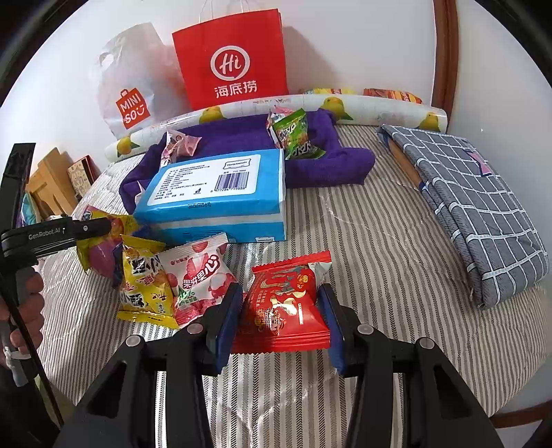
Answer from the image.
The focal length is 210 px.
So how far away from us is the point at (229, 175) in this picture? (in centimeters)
approx. 19 cm
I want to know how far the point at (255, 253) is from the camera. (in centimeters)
approx. 20 cm
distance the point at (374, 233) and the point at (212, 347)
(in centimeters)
approx. 19 cm
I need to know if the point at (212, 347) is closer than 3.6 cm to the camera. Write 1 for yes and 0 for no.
0
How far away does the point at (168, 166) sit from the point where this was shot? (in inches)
approx. 9 in
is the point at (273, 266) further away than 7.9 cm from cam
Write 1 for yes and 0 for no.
1
